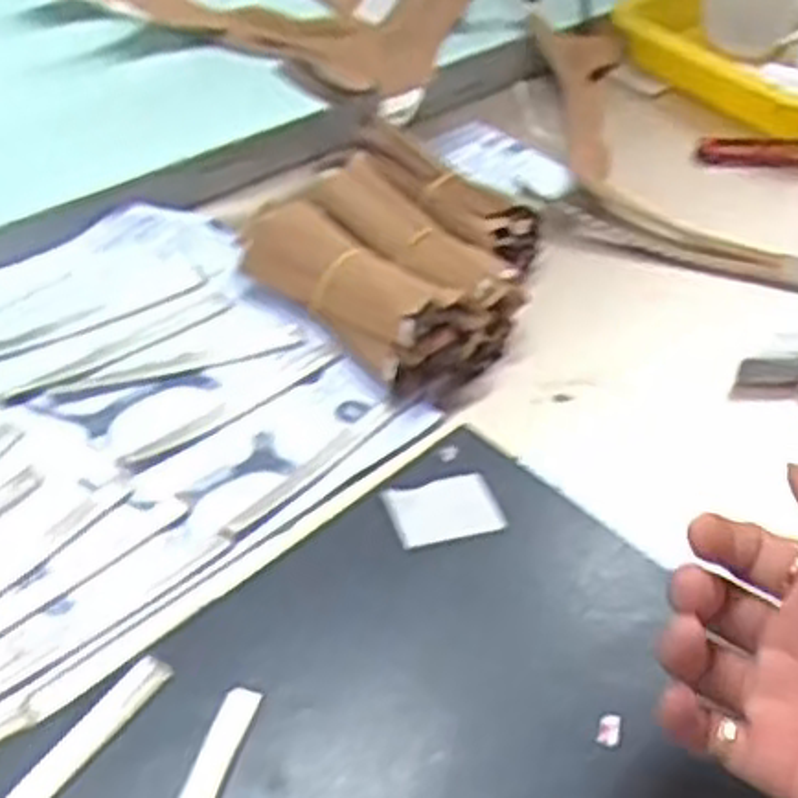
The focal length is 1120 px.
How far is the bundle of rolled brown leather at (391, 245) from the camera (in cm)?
59.3
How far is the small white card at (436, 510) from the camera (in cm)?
46.8
